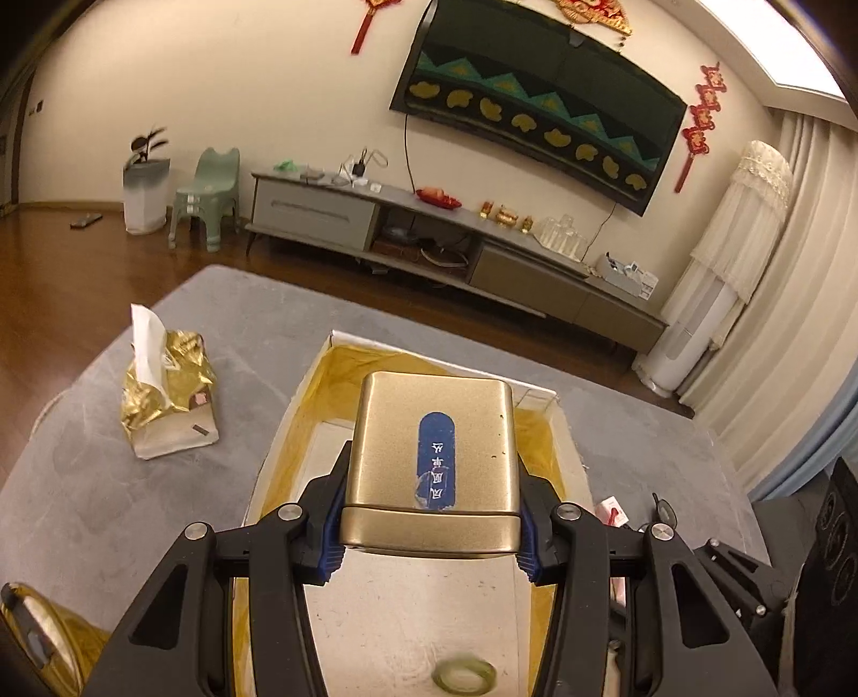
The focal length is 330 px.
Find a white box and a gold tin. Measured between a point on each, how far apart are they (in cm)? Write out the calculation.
White box: pixel (301, 408), depth ≈ 23.0 cm
Gold tin: pixel (432, 461), depth ≈ 9.0 cm
Difference across the image ≈ 9.6 cm
Depth difference = 23.0 − 9.0 = 14.0 cm
Total distance = √(difference across the image² + depth difference²) = √(9.6² + 14.0²) = 17.0 cm
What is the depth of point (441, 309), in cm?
158.3
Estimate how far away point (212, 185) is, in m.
1.29
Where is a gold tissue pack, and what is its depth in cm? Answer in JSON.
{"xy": [167, 392], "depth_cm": 22.5}
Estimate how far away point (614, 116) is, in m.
1.09
